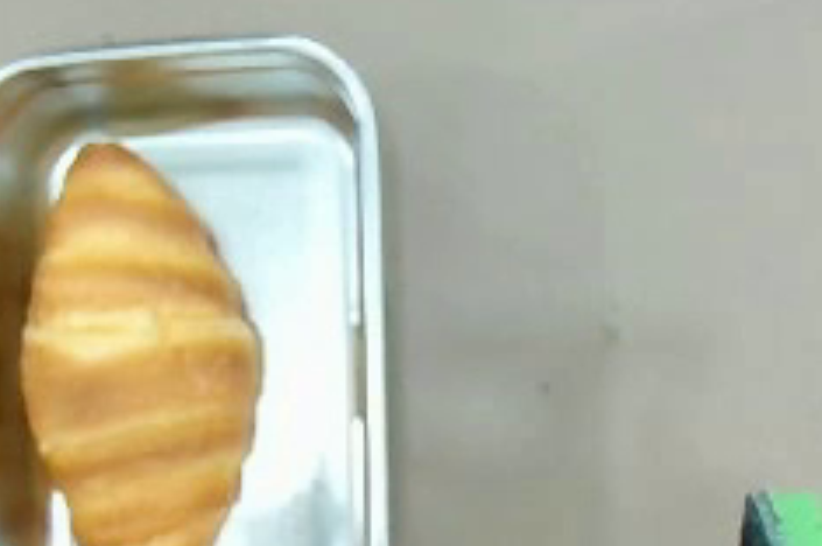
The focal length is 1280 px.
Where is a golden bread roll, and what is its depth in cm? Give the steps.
Pixel: (138, 348)
Opposite edges: (22, 381), (257, 381)
Span in the image = 257 − 22 = 235 px
True span ≈ 6.8 cm
Distance from the camera = focal length × true span / span in the image = 1280 × 6.8 / 235 = 37.0 cm
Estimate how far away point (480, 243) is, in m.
0.398
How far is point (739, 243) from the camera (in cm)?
38.8
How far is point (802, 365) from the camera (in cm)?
38.1
